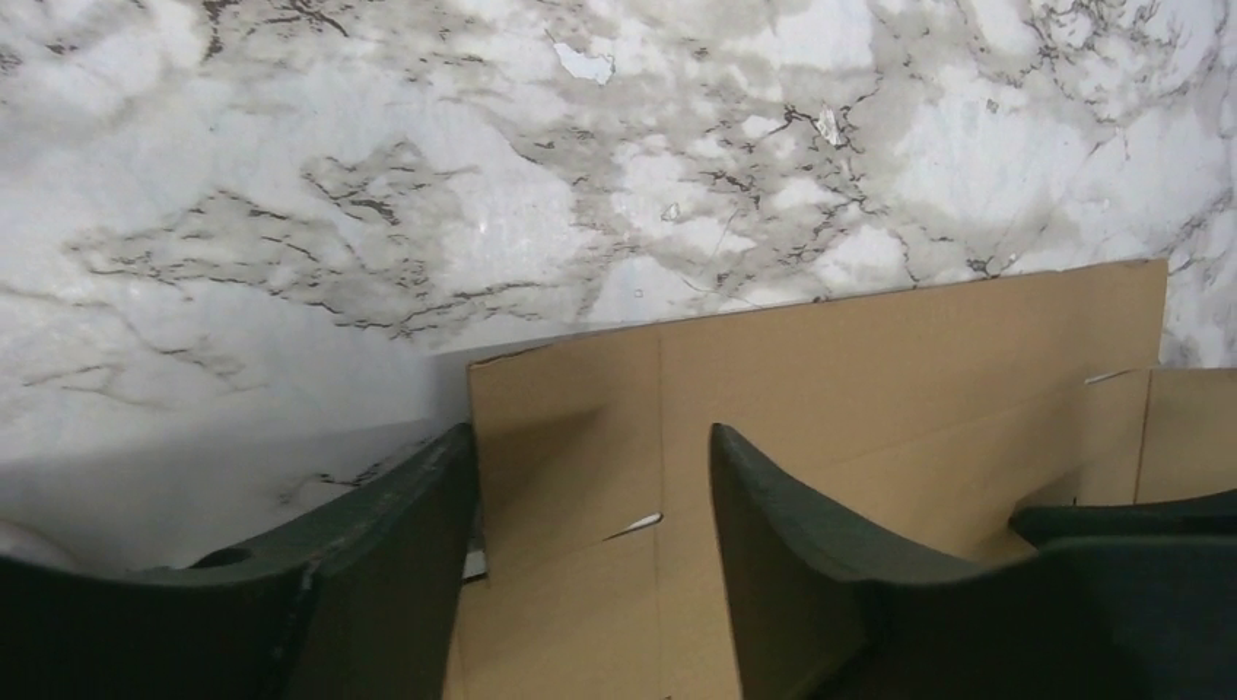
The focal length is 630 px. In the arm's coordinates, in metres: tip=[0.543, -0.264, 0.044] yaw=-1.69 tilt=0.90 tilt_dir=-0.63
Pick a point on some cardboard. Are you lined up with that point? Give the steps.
Cardboard: at (916, 400)
Going straight down, the gripper lands at: (559, 422)
Error right in the image ≈ 0.151 m
Error up in the image ≈ -0.010 m, ignoring height (the point only appears above the landing spot because of the viewpoint)
Image right, in the arm's axes = (cos(yaw), sin(yaw)) = (cos(-1.69), sin(-1.69)) = (-0.119, -0.993)
Image up, in the arm's axes = (-sin(yaw), cos(yaw)) = (0.993, -0.119)
Move = error right × image right + error up × image up = 0.151 × (-0.119, -0.993) + (-0.010) × (0.993, -0.119) = (-0.028, -0.149) m
Goal = tip + move = (0.543, -0.264) + (-0.028, -0.149) = (0.515, -0.413) m
Distance to move = √((-0.028)² + (-0.149)²) = 0.152 m
Lined up (within 0.02 m)? 0.152 ≥ 0.02, so no
